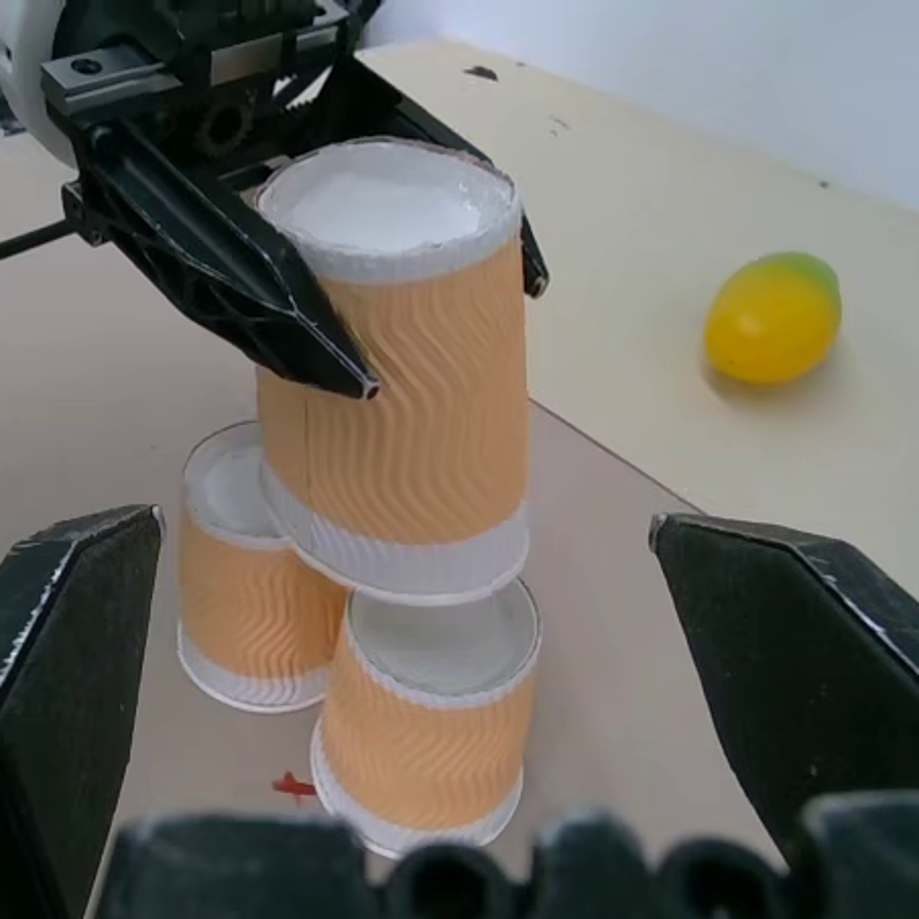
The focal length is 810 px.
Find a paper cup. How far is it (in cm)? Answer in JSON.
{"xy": [423, 730], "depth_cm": 21.6}
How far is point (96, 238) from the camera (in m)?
0.17
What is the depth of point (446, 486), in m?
0.18
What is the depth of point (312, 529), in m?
0.19
